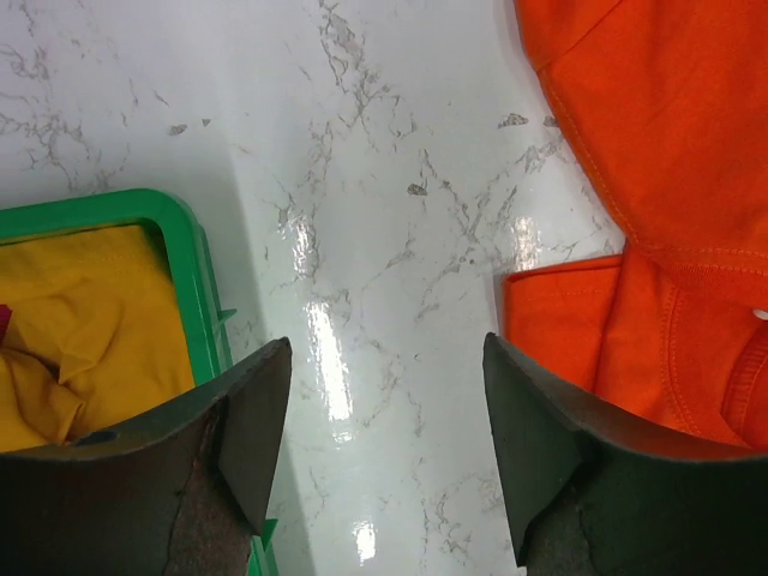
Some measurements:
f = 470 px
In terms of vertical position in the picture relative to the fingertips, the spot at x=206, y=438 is further down.
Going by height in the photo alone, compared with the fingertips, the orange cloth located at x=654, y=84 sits higher.
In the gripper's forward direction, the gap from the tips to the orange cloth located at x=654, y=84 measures 147 mm.
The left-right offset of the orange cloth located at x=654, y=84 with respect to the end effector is 134 mm to the right.
